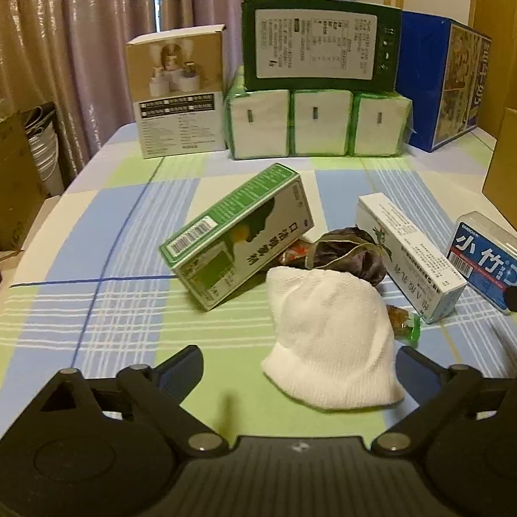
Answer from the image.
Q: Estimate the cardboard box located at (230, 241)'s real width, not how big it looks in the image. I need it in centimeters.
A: Around 6 centimeters
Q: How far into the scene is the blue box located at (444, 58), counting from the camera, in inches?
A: Around 14 inches
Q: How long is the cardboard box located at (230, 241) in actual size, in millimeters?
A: Around 113 millimeters
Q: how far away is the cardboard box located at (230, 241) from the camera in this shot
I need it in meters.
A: Around 0.22 meters
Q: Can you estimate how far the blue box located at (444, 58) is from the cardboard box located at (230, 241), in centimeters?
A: Around 41 centimeters
